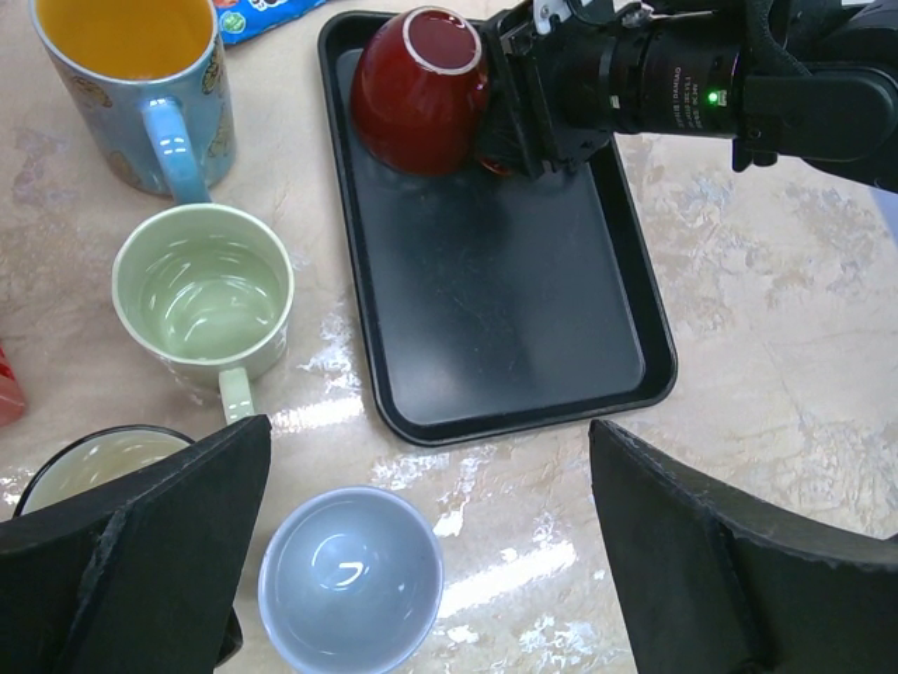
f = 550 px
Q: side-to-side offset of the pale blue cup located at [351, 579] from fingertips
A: Left by 5.4 cm.
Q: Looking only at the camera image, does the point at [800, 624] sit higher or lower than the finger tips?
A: Lower.
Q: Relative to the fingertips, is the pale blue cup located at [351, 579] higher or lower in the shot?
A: Lower.
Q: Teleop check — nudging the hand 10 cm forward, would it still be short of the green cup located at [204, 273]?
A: Yes.
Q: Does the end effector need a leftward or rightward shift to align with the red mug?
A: Left.
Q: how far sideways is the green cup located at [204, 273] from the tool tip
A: Left by 14.9 cm.
